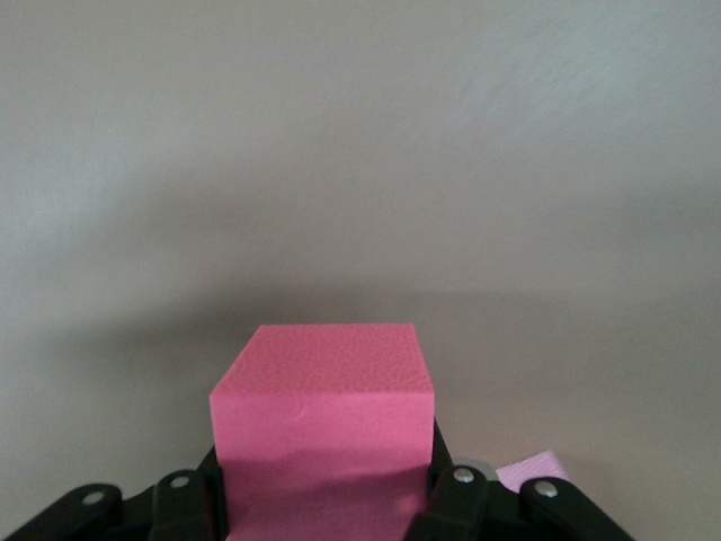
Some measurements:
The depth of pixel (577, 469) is 11 inches.
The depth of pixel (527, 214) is 10 inches.
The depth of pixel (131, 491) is 12 inches.
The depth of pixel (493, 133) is 10 inches.
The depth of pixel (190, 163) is 10 inches.
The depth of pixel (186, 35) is 10 inches.
